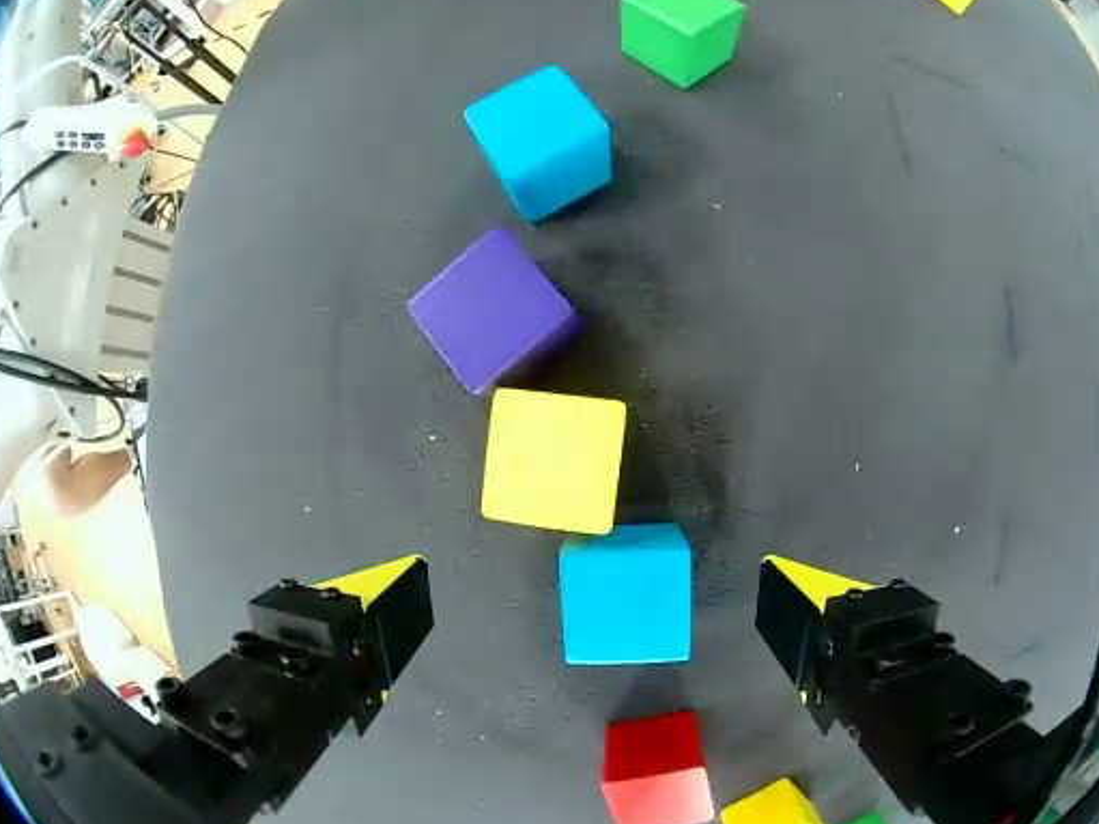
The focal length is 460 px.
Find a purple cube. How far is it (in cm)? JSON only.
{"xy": [489, 313], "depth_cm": 9.7}
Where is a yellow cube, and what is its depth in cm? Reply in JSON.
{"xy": [555, 446], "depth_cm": 9.5}
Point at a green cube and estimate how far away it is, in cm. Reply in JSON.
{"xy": [678, 26], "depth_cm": 10.1}
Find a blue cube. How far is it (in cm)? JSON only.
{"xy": [540, 134], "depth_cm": 9.8}
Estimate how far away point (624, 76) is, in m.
0.13
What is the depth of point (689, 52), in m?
0.11
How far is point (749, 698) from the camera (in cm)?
12.2
